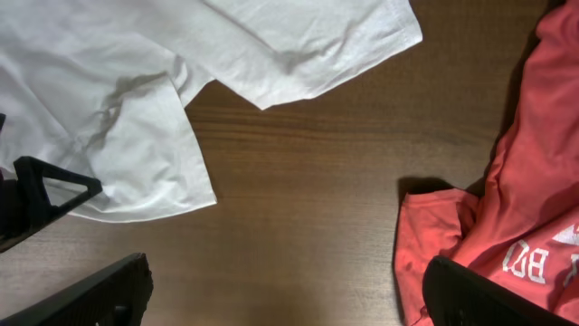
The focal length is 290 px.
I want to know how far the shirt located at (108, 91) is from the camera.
341 mm
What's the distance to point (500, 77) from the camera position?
316 mm
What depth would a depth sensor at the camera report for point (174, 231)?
362 mm
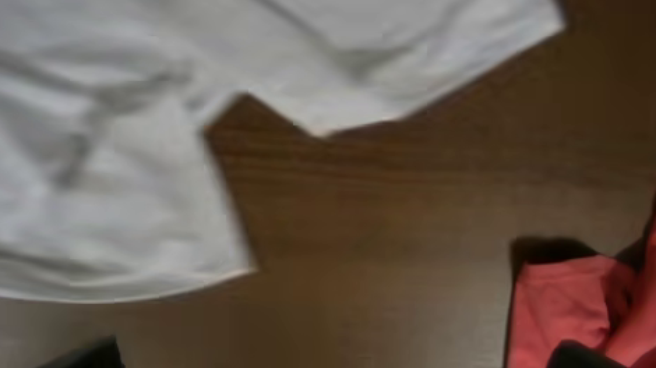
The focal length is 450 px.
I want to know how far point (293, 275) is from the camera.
351 mm
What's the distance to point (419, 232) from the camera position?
341 mm
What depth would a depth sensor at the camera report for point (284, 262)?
351 mm
